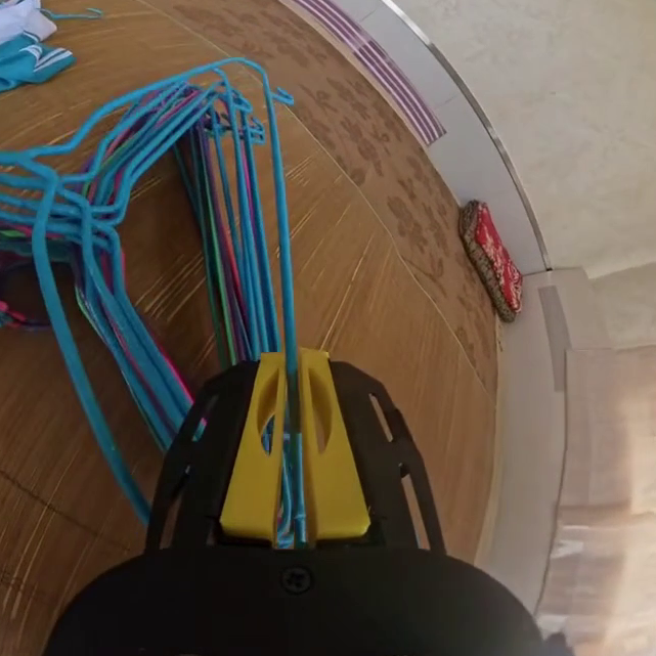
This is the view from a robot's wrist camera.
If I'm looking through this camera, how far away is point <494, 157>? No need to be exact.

1.55 metres

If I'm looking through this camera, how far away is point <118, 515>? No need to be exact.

0.21 metres

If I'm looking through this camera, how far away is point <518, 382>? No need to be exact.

1.43 metres

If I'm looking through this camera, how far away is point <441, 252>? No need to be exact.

1.20 metres

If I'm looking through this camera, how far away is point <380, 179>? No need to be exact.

0.93 metres

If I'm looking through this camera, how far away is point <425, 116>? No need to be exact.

1.49 metres

